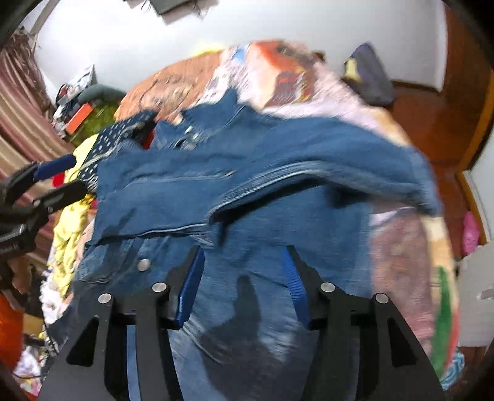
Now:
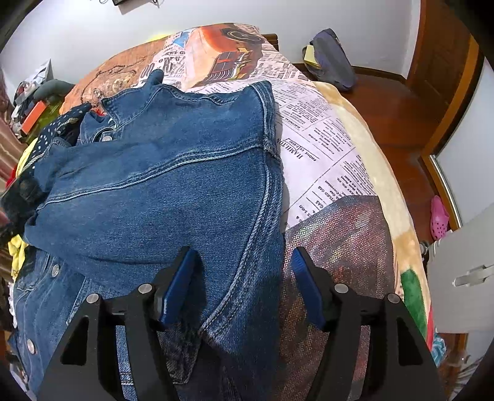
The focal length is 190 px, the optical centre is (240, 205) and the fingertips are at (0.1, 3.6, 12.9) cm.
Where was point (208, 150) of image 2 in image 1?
[303, 168]
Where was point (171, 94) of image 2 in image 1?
[253, 114]
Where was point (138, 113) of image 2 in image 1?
[221, 127]
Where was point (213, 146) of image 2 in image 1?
[306, 165]
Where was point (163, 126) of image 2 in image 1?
[248, 142]
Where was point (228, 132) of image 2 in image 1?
[318, 156]
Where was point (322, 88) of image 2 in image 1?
[378, 115]
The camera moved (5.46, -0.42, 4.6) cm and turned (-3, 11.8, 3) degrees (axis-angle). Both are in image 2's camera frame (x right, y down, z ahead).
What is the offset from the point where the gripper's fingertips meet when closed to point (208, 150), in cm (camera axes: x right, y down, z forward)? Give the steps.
Match in image 1: (303, 168)
Lens distortion: too large to triangulate
Estimated depth ≈ 15.7 cm
Right of the camera ≈ -2.7 cm
Down from the camera ≈ -4.7 cm
Offset = (right, down, depth) - fingertips = (-2.7, -4.7, 15.7) - (0.1, 3.6, 12.9) = (-2.8, -8.3, 2.8) cm
If I closed now, would that point be between the fingertips? no
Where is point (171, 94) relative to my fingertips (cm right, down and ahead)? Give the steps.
Match in image 1: (253, 114)
Lens distortion: too large to triangulate
Estimated depth ≈ 22.6 cm
Right of the camera ≈ -9.8 cm
Down from the camera ≈ -15.8 cm
Offset = (right, down, depth) - fingertips = (-9.8, -15.8, 22.6) - (0.1, 3.6, 12.9) = (-9.9, -19.4, 9.7) cm
If I closed now, would that point be between the fingertips? no
